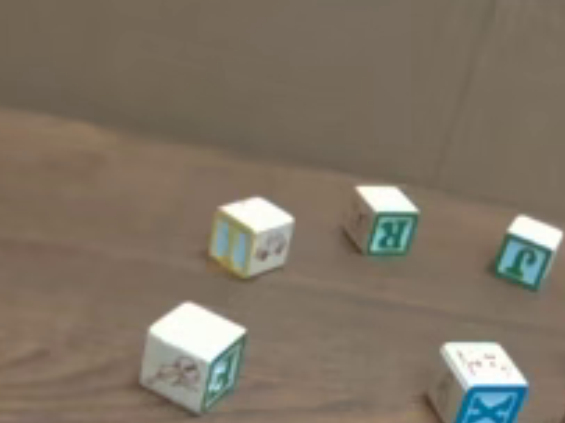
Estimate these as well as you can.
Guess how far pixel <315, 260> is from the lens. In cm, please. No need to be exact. 51
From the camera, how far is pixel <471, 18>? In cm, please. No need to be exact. 59
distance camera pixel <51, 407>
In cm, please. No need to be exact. 35
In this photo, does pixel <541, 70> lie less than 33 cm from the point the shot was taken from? Nope.
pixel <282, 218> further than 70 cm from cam Nope.
